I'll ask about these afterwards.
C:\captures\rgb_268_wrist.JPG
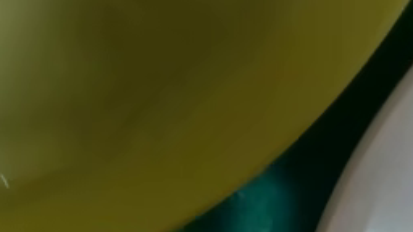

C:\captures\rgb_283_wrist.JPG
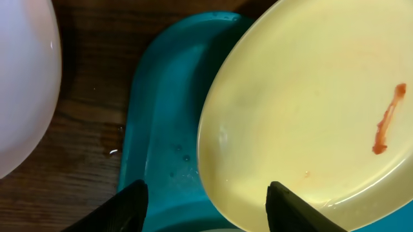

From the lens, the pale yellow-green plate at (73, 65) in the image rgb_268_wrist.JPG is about 9.6 centimeters away.
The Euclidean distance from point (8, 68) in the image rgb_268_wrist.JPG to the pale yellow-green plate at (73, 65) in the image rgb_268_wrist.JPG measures 1.1 centimeters.
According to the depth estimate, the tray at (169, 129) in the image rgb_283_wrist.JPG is 13.8 centimeters from the camera.
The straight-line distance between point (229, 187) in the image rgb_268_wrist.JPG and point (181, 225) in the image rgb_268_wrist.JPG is 1.0 centimeters.
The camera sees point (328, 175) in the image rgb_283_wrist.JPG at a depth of 16.4 centimeters.
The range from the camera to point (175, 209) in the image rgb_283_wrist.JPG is 15.9 centimeters.
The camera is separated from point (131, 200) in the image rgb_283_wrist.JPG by 7.7 centimeters.
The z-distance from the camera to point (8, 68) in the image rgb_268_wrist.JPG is 9.7 centimeters.
